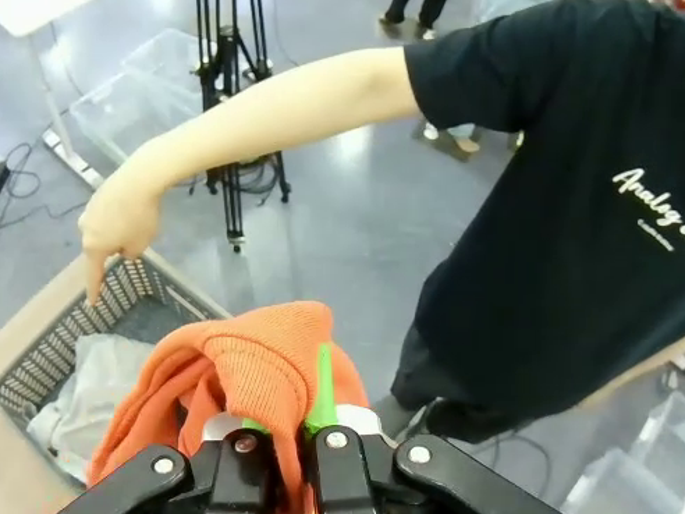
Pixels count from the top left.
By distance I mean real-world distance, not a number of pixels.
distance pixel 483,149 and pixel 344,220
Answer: around 81 cm
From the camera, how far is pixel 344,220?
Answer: around 198 cm
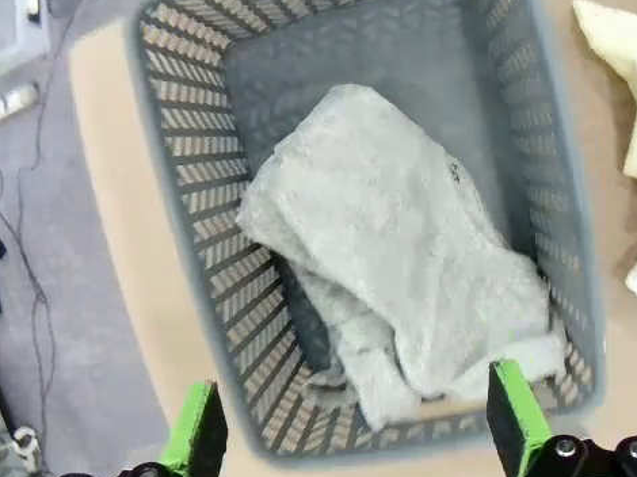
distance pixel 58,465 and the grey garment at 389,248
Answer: around 202 cm
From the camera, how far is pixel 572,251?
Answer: around 25 cm
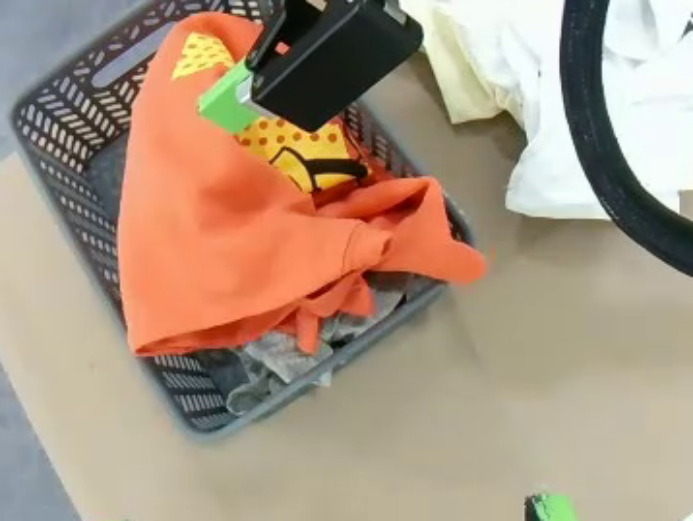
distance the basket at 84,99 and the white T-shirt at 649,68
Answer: around 44 cm
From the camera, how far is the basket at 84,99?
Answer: around 53 cm
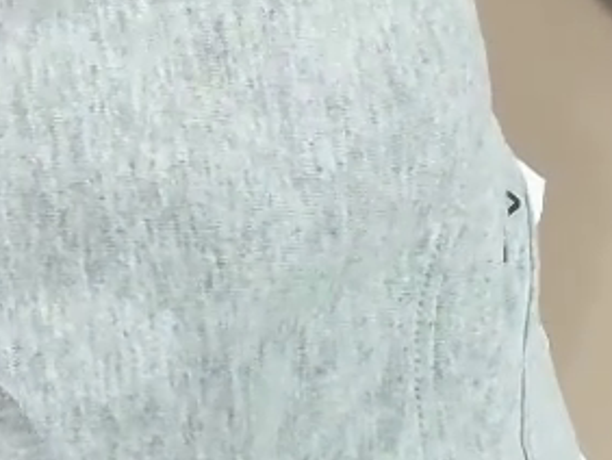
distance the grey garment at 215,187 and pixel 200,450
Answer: around 4 cm
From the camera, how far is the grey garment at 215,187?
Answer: around 12 cm
